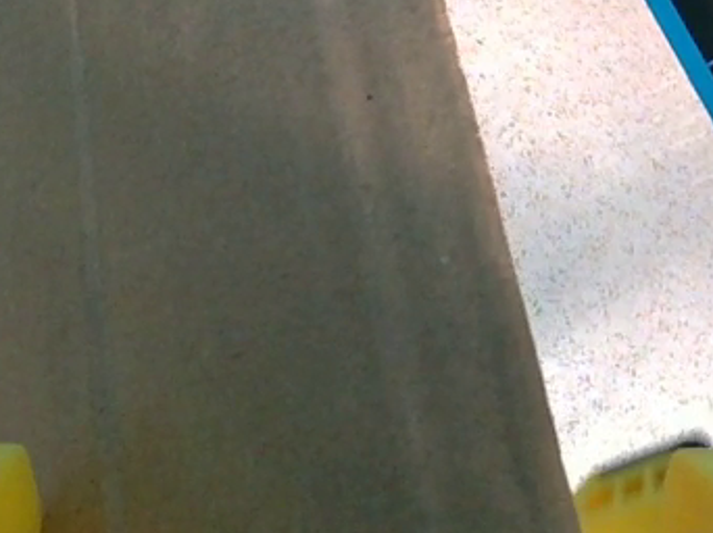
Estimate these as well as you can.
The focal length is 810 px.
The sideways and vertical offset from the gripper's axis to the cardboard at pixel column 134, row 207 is 2.7 centimetres left and 2.4 centimetres up.
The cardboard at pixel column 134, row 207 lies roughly 4.3 centimetres from the fingertips.
